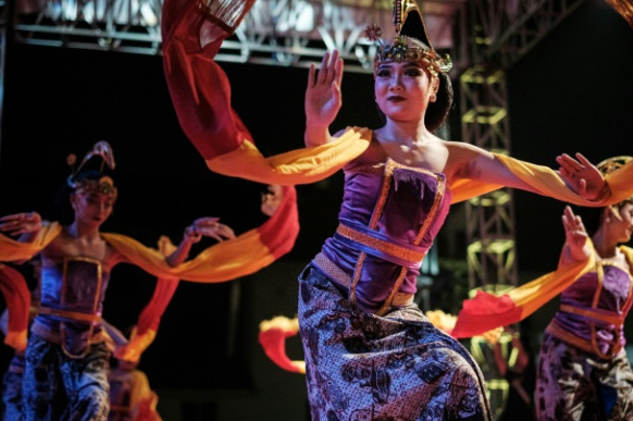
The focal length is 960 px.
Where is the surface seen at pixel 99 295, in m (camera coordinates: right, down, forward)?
(-1.16, 0.45, 5.13)

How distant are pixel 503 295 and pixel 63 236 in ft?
7.69

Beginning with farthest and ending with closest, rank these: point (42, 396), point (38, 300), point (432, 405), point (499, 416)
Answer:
1. point (499, 416)
2. point (38, 300)
3. point (42, 396)
4. point (432, 405)

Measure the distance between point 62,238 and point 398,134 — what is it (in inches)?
104

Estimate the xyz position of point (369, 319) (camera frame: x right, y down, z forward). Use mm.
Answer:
(155, 318, 2795)

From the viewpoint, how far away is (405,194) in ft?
9.58

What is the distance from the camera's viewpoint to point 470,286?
8.41 metres

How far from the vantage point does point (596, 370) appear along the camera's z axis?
4.80m

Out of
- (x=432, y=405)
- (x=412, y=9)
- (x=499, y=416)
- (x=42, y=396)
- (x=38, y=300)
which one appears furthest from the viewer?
(x=499, y=416)

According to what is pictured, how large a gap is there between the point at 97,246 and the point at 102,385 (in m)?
0.77

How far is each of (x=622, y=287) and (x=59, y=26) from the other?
17.3 feet

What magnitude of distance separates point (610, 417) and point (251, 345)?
14.5 feet

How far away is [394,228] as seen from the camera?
9.50ft

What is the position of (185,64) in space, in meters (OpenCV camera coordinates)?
(-0.38, -0.42, 2.79)

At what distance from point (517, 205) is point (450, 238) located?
689mm

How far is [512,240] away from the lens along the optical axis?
8.31 meters

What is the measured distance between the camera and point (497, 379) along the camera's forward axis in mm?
8109

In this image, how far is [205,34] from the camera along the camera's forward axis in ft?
9.89

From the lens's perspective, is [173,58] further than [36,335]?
No

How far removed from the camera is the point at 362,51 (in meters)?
8.51

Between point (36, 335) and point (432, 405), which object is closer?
point (432, 405)

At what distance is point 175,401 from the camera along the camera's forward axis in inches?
332
